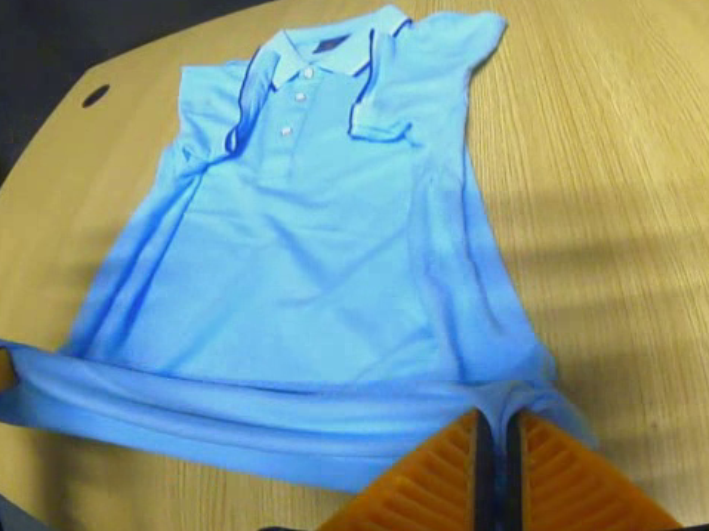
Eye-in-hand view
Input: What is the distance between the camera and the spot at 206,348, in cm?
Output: The camera is 28 centimeters from the spot at 206,348.
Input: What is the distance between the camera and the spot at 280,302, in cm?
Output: The camera is 28 centimeters from the spot at 280,302.
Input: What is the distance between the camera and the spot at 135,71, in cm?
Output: The camera is 61 centimeters from the spot at 135,71.
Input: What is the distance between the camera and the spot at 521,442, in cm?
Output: The camera is 12 centimeters from the spot at 521,442.
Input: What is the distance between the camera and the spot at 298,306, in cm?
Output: The camera is 27 centimeters from the spot at 298,306.
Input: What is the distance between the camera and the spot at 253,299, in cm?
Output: The camera is 29 centimeters from the spot at 253,299.
